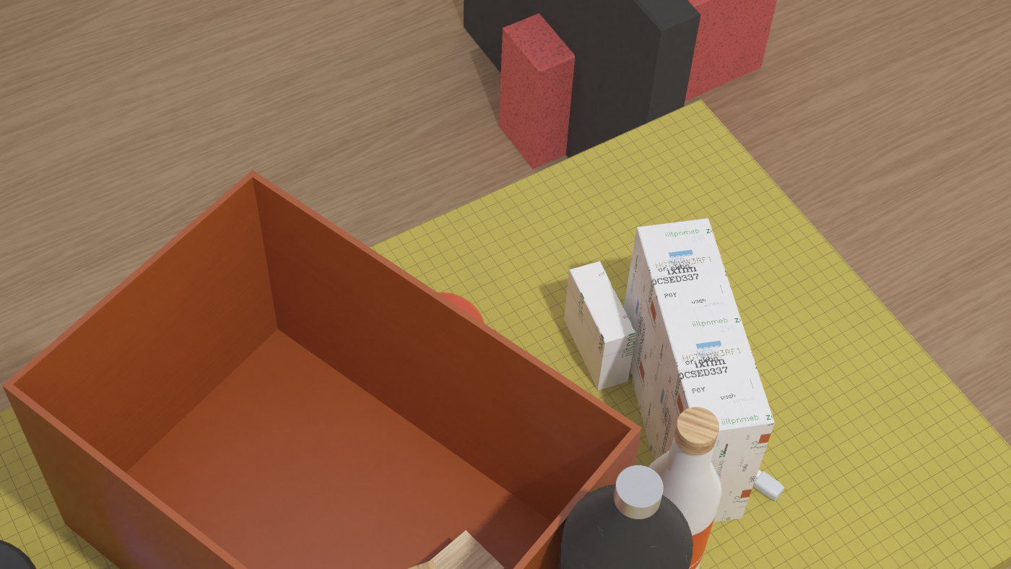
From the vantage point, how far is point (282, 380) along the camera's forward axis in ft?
4.445

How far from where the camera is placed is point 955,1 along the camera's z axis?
2.994 meters

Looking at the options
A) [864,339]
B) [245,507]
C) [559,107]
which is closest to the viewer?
[245,507]

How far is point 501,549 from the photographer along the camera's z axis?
1.265m

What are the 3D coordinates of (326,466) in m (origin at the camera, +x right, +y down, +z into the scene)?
(-0.154, 0.156, 1.306)

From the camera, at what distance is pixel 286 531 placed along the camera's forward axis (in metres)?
1.269

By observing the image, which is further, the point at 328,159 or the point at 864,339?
the point at 328,159

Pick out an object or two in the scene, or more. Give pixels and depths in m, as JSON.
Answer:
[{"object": "box", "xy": [695, 353], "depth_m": 1.196}]

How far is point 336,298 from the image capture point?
49.67 inches

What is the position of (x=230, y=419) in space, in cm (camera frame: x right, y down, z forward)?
(-24.1, 11.8, 133.0)

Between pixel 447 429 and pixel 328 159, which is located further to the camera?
pixel 328 159

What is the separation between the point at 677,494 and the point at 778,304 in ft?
1.170

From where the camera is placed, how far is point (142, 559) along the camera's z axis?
1173 millimetres

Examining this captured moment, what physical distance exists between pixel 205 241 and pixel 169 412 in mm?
182

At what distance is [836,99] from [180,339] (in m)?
1.852

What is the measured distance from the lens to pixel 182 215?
2628 millimetres

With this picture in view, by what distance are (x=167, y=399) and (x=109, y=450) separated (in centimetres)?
6.7

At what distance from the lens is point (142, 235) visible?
2.600 metres
